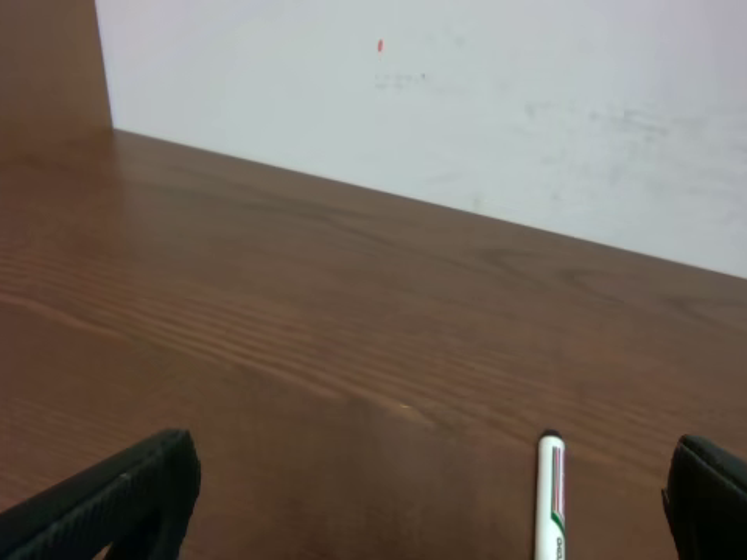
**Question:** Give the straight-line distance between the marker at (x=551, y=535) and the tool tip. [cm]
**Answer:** 19.7cm.

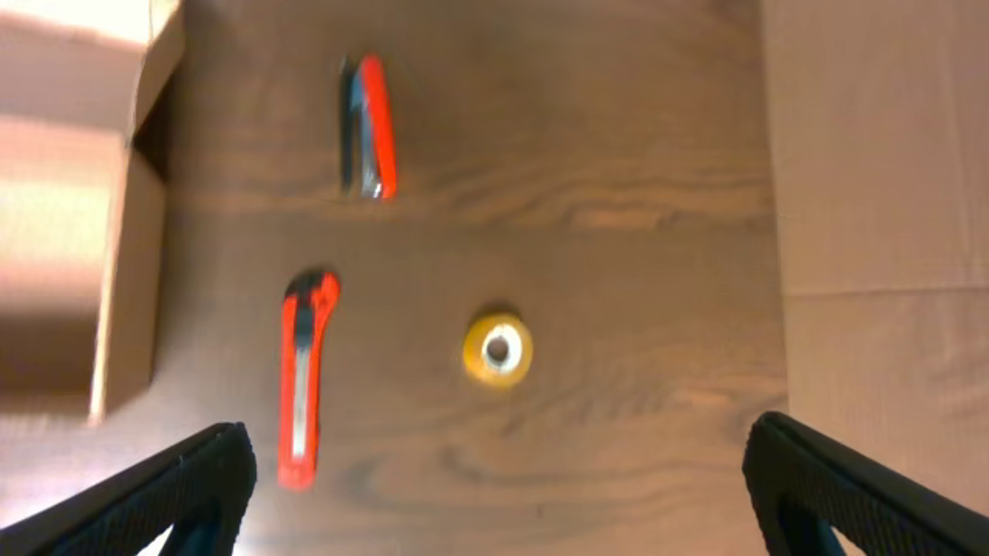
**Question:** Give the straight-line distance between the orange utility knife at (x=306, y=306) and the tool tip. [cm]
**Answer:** 29.2cm.

